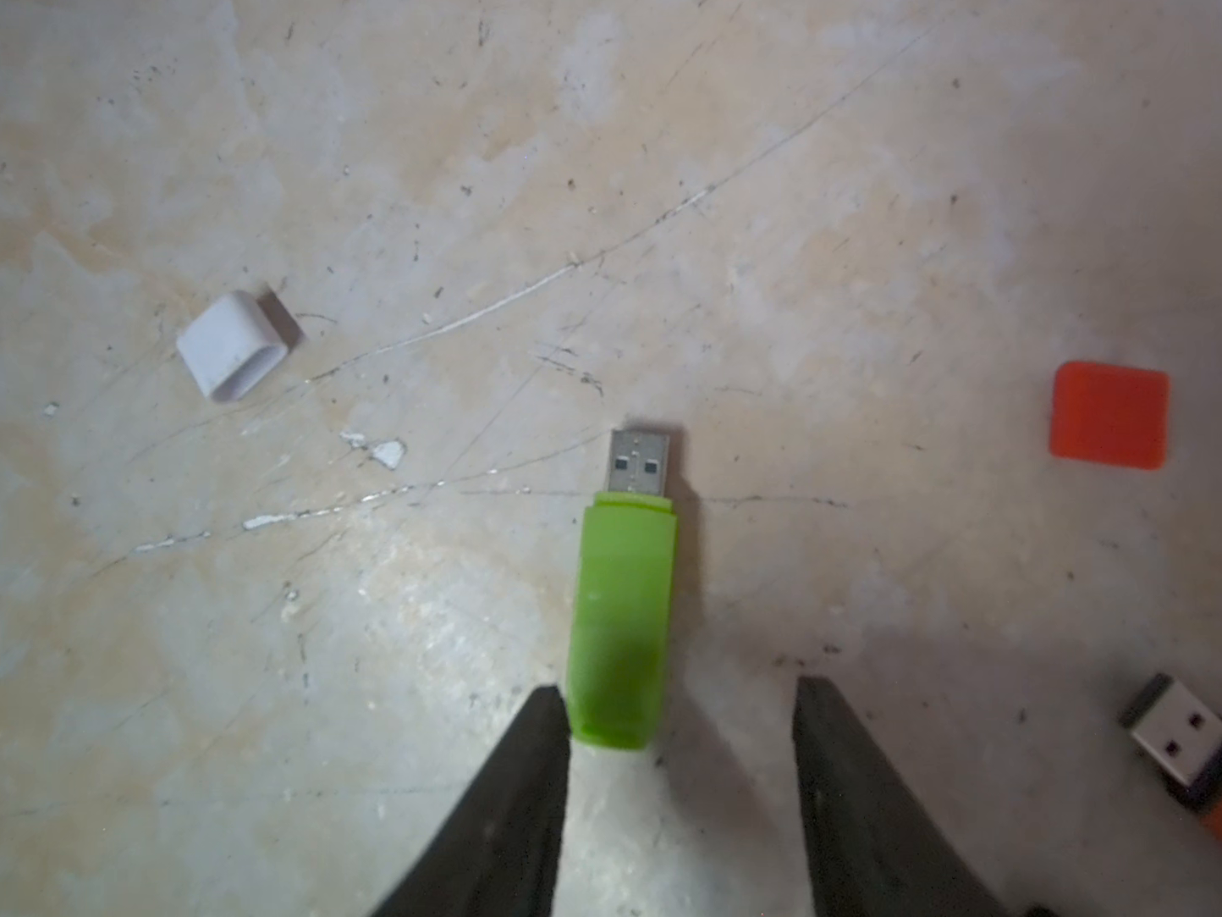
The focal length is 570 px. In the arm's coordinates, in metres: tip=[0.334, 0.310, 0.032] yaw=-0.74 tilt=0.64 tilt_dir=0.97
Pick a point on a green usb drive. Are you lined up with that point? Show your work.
Green usb drive: pixel (623, 611)
Going straight down, the gripper lands at: (688, 694)
Error right in the picture ≈ -0.013 m
Error up in the picture ≈ 0.015 m
Picture right, in the arm's axes = (cos(yaw), sin(yaw)) = (cos(-0.74), sin(-0.74)) = (0.738, -0.674)
Picture up, in the arm's axes = (-sin(yaw), cos(yaw)) = (0.674, 0.738)
Move = error right × picture right + error up × picture up = -0.013 × (0.738, -0.674) + 0.015 × (0.674, 0.738) = (0.001, 0.020) m
Target = tip + move = (0.334, 0.310) + (0.001, 0.020) = (0.335, 0.330) m
Distance to move = √(0.001² + 0.020²) = 0.02002 m
Lined up (within 0.02 m)? 0.02002 ≥ 0.02, so no
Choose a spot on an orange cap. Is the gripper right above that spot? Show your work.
Orange cap: pixel (1111, 416)
Going straight down, the gripper lands at: (688, 694)
Error right in the picture ≈ 0.079 m
Error up in the picture ≈ 0.051 m
Picture right, in the arm's axes = (cos(yaw), sin(yaw)) = (cos(-0.74), sin(-0.74)) = (0.738, -0.674)
Picture up, in the arm's axes = (-sin(yaw), cos(yaw)) = (0.674, 0.738)
Move = error right × picture right + error up × picture up = 0.079 × (0.738, -0.674) + 0.051 × (0.674, 0.738) = (0.093, -0.016) m
Target = tip + move = (0.334, 0.310) + (0.093, -0.016) = (0.427, 0.294) m
Distance to move = √(0.093² + (-0.016)²) = 0.094 m
Lined up (within 0.02 m)? 0.094 ≥ 0.02, so no
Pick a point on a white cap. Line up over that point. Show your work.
White cap: pixel (233, 345)
Going straight down, the gripper lands at: (688, 694)
Error right in the picture ≈ -0.101 m
Error up in the picture ≈ 0.066 m
Picture right, in the arm's axes = (cos(yaw), sin(yaw)) = (cos(-0.74), sin(-0.74)) = (0.738, -0.674)
Picture up, in the arm's axes = (-sin(yaw), cos(yaw)) = (0.674, 0.738)
Move = error right × picture right + error up × picture up = -0.101 × (0.738, -0.674) + 0.066 × (0.674, 0.738) = (-0.030, 0.117) m
Target = tip + move = (0.334, 0.310) + (-0.030, 0.117) = (0.304, 0.427) m
Distance to move = √((-0.030)² + 0.117²) = 0.121 m
Lined up before moving (within 0.02 m)? 0.121 ≥ 0.02, so no
